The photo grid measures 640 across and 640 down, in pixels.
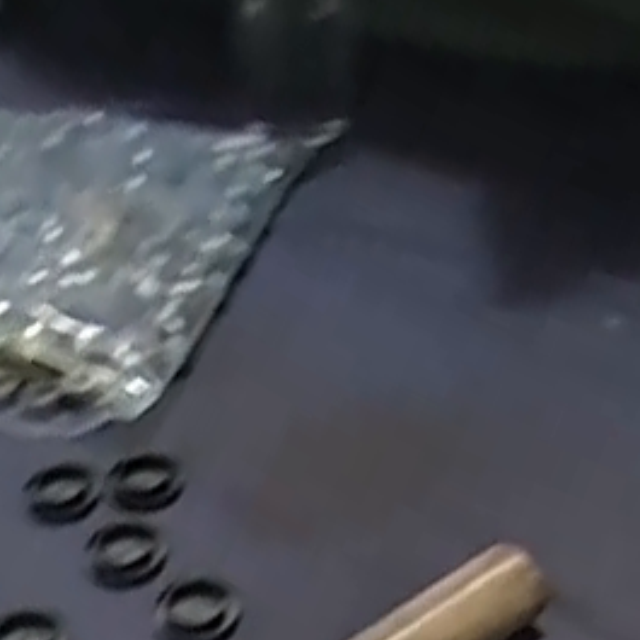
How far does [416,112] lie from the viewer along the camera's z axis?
1117 millimetres

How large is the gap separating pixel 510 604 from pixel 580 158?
25.59 inches

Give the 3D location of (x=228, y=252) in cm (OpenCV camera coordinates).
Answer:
(-4.9, -3.6, 73.4)

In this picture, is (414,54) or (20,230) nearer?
(20,230)

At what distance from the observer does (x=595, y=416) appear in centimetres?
66.1

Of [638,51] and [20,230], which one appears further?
[638,51]

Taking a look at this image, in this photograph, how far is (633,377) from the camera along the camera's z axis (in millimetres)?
651

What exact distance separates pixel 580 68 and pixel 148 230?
1.245 feet

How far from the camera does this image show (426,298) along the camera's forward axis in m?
0.73

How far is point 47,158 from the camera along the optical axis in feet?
2.67

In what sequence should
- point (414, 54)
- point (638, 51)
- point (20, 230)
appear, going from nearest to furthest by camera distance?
point (20, 230)
point (638, 51)
point (414, 54)

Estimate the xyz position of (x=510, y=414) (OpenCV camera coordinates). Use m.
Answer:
(0.093, 0.046, 0.682)

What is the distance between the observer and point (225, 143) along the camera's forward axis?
81.8 cm

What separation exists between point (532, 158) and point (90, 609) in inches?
27.17

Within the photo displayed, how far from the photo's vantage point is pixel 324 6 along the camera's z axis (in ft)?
2.94

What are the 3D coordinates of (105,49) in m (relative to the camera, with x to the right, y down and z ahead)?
(-0.175, -0.221, 1.121)

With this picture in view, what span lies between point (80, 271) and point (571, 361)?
246 mm

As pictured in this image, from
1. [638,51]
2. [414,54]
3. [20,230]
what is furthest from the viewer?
[414,54]

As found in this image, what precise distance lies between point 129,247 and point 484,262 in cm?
19.4

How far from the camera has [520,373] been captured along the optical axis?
68.7 cm

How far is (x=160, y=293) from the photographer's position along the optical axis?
67.9 centimetres

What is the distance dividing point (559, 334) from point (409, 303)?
3.23 inches
